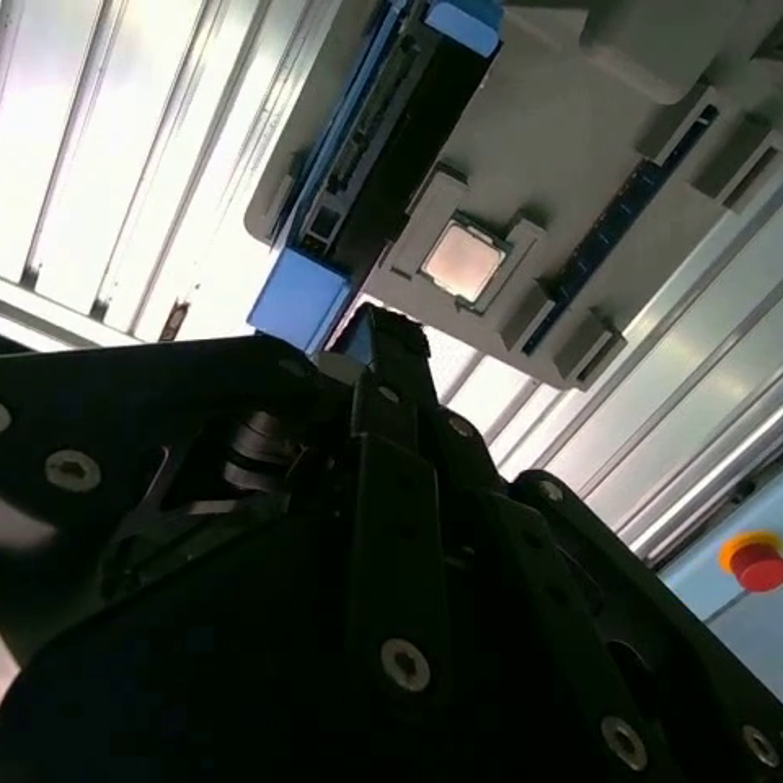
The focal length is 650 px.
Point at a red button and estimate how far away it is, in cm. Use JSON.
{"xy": [759, 566], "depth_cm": 38.2}
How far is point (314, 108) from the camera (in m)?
0.297
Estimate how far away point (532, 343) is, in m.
0.331
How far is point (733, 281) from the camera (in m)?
0.344
